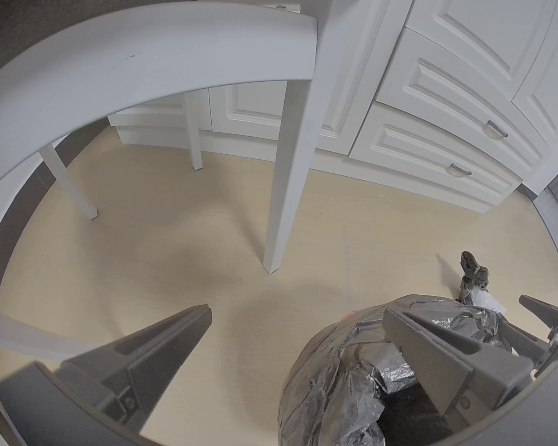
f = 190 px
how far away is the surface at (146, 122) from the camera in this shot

48.4 centimetres

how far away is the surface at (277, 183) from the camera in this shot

19.3 centimetres

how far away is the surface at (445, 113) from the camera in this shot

33.1 centimetres

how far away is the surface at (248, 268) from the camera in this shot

38.8 centimetres

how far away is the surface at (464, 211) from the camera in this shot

59.8 centimetres

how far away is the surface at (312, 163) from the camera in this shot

57.6 centimetres

